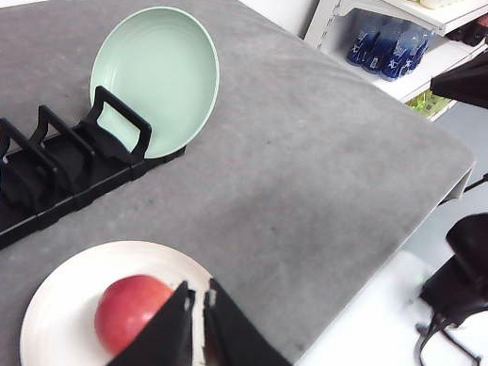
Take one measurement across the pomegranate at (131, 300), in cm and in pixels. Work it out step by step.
Real size ≈ 7.3 cm
Edge pixels: (99, 338), (152, 276)
Size in pixels = √((152 - 99)² + (338 - 276)²) = 82 px
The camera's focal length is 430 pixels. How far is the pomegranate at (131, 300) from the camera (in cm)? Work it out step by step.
Depth = focal length · real size / size in pixels = 430 · 7.3 / 82 = 38.3 cm
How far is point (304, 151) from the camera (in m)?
0.717
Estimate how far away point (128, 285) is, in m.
0.401
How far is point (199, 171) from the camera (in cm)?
62.4
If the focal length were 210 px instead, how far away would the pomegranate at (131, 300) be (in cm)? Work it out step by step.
Depth = focal length · real size / size in pixels = 210 · 7.3 / 82 = 18.7 cm
